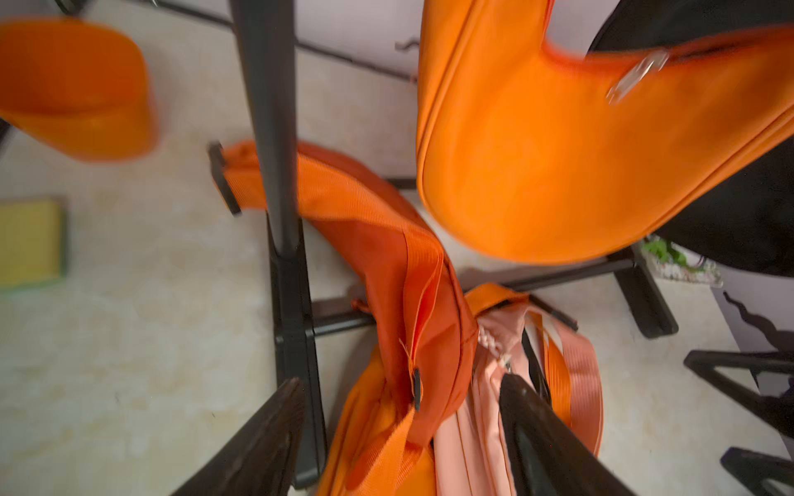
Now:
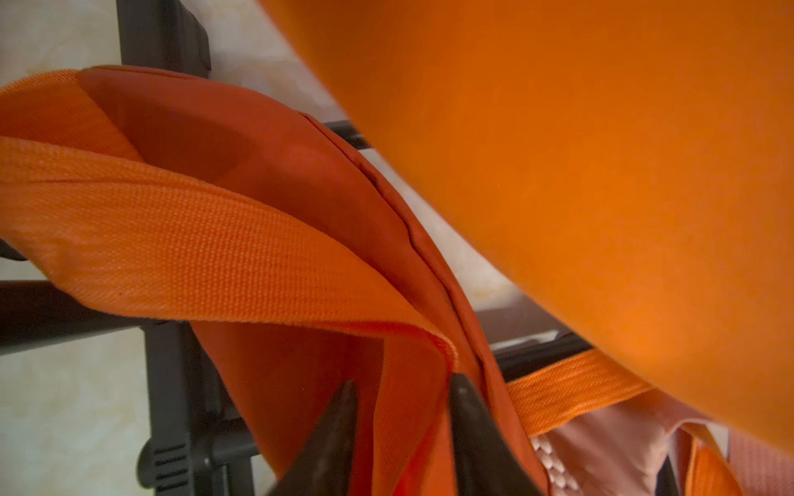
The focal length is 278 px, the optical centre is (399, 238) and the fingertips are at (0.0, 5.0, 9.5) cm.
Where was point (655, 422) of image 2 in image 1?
[518, 313]
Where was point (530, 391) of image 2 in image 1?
[469, 298]
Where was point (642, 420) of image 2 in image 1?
[513, 312]
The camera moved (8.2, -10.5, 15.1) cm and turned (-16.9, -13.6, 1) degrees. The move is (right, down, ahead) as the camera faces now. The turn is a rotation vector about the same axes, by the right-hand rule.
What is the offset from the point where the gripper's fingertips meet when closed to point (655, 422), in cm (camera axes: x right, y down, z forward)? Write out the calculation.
In image 1: (518, 313)
Lens distortion: small
Corrected for the turn = (518, 313) rotated by (16.9, 13.6, -1) degrees = (601, 231)
Parallax in y = 231 - 422 = -191 px
Pixels from centre = 231 - 238 = -7 px
Depth = (focal length * move down - pixels from centre * move ahead) / parallax = (278 * (-10.5) - (-7) * 15.1) / (-191) = (-2919 - (-105.7)) / (-191) = -2813.3 / (-191) = 14.7 cm
Right of the camera: about 13.6 cm
Down from the camera: about 9.2 cm
Offset = (right, down, depth) - fingertips = (13.6, 9.2, 14.7) - (0.0, 5.0, 9.5) = (13.6, 4.2, 5.2) cm
Would closing now pinch that exact spot? no
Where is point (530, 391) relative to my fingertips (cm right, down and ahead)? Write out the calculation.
In image 1: (469, 298)
Lens distortion: small
Corrected for the turn = (469, 298) rotated by (16.9, 13.6, -1) degrees = (544, 214)
Parallax in y = 214 - 391 = -177 px
Pixels from centre = 214 - 238 = -24 px
Depth = (focal length * move down - pixels from centre * move ahead) / parallax = (278 * (-10.5) - (-24) * 15.1) / (-177) = (-2919 - (-362.4)) / (-177) = -2556.6 / (-177) = 14.4 cm
Right of the camera: about 6.9 cm
Down from the camera: about 7.4 cm
Offset = (right, down, depth) - fingertips = (6.9, 7.4, 14.4) - (0.0, 5.0, 9.5) = (6.9, 2.4, 4.9) cm
Would closing now pinch that exact spot? no
